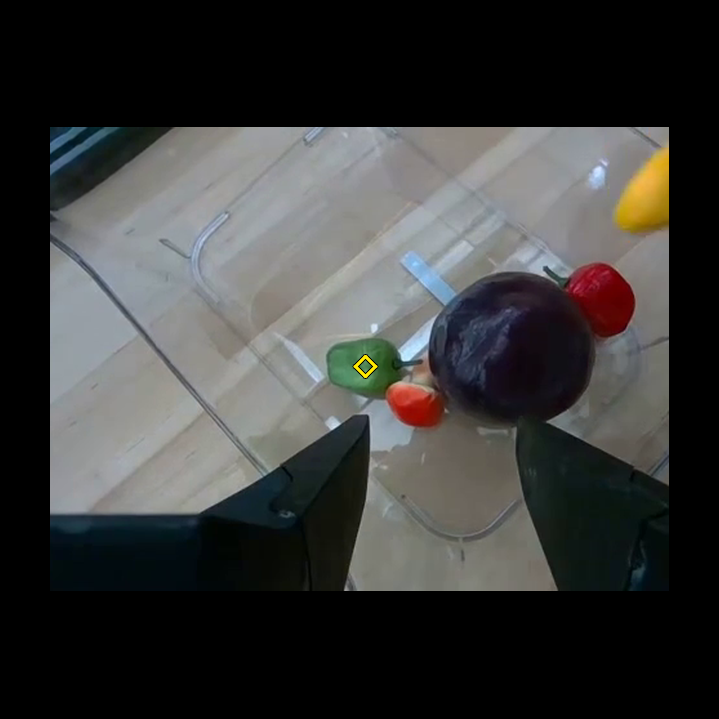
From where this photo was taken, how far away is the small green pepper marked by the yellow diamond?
It's about 19.5 centimetres away.
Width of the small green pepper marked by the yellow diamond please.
The small green pepper marked by the yellow diamond: about 3.8 centimetres.
